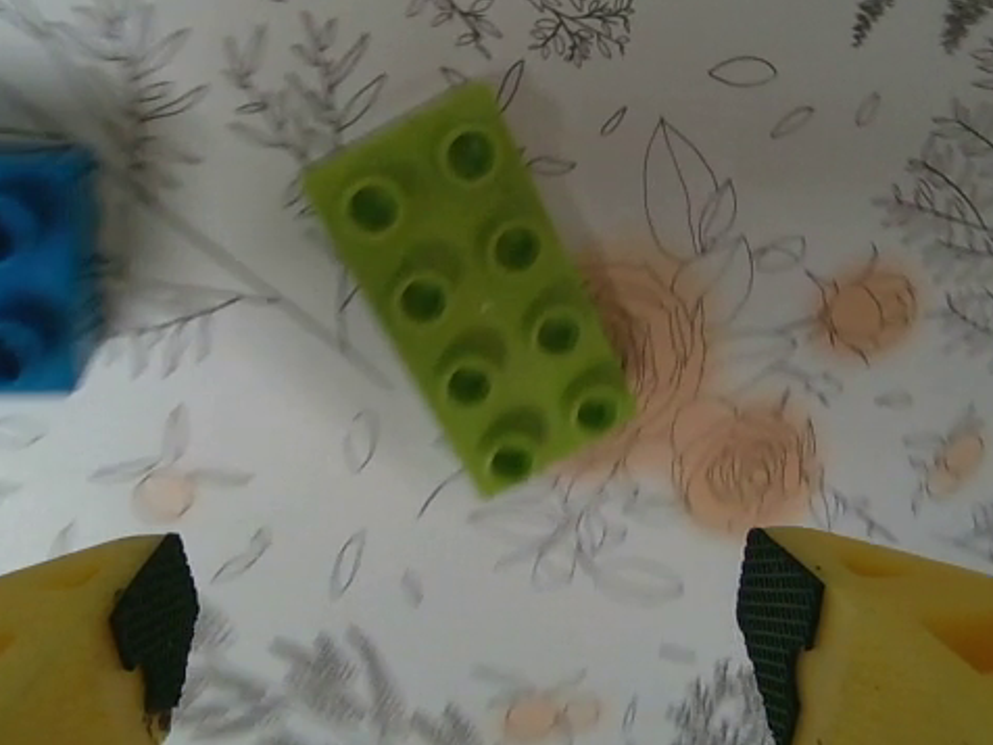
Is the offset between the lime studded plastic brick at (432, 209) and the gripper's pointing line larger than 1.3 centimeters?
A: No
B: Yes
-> B
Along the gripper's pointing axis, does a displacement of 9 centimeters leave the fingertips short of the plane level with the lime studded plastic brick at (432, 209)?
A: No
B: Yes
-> A
